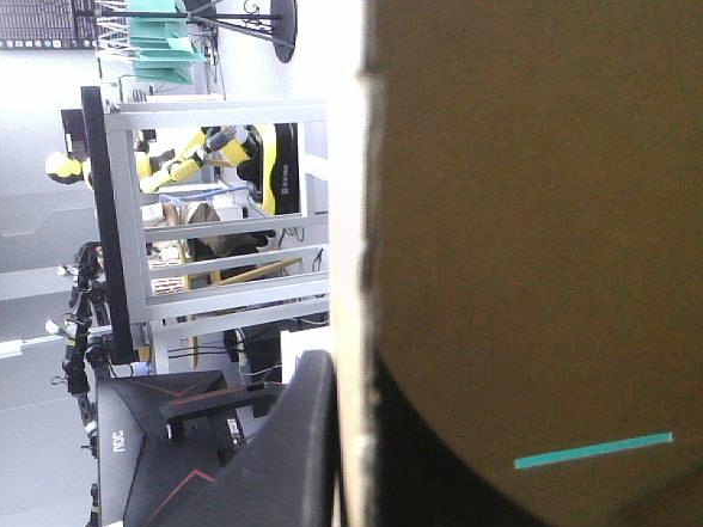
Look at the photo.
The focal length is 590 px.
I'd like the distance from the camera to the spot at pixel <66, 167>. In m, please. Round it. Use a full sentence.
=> Seen from the camera, the spot at pixel <66, 167> lies at a depth of 2.88 m.
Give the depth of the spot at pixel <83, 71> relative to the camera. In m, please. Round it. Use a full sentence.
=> From the viewpoint of this photo, the spot at pixel <83, 71> is 3.62 m away.
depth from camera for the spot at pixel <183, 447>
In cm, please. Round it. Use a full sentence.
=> The camera is separated from the spot at pixel <183, 447> by 215 cm.
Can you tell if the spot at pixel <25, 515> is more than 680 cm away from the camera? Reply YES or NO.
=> NO.
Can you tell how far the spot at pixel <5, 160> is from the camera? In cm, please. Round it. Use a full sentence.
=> The z-distance from the camera to the spot at pixel <5, 160> is 369 cm.
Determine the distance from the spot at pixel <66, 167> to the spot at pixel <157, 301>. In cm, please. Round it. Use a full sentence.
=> As the crow flies, the spot at pixel <66, 167> to the spot at pixel <157, 301> is 173 cm.
